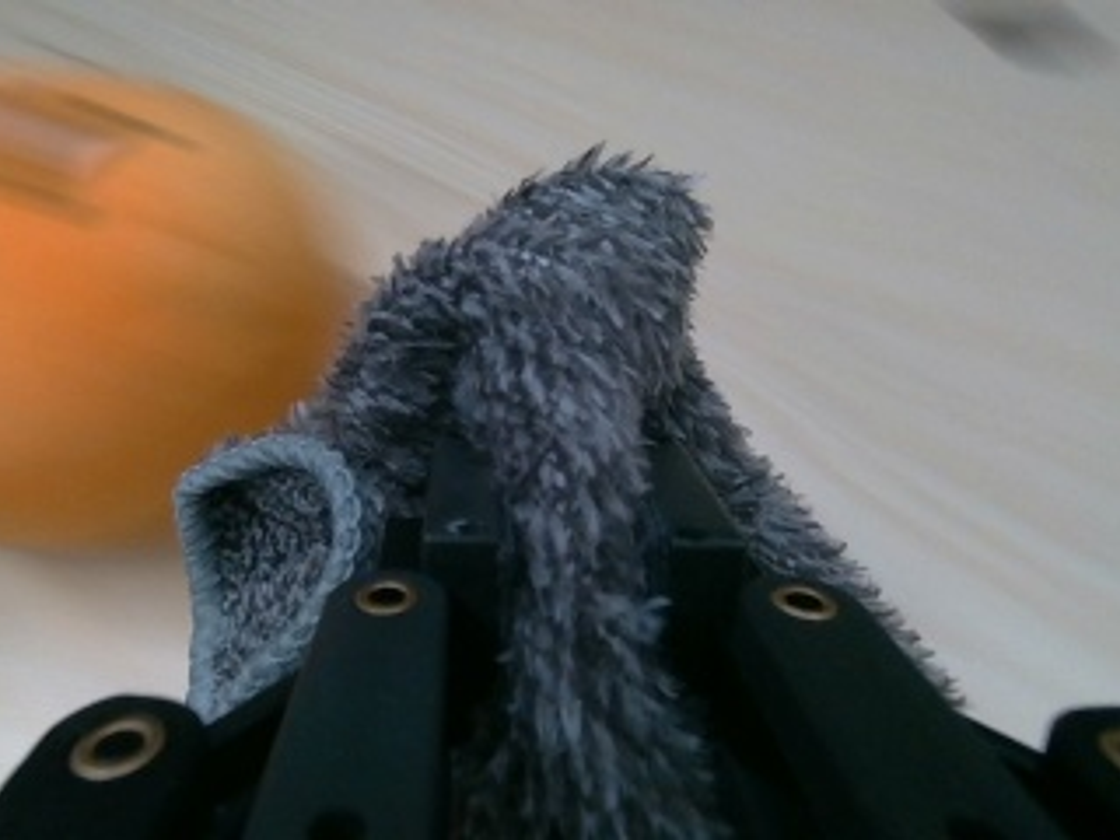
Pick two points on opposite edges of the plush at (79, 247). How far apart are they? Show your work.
Actual span ≈ 11.7 cm
Edge pixels: (65, 548), (88, 73)
Span in the image = √((88 - 65)² + (548 - 73)²) = 476 px
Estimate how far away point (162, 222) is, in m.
0.167
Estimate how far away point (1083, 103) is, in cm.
31.5
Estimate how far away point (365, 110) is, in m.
0.362
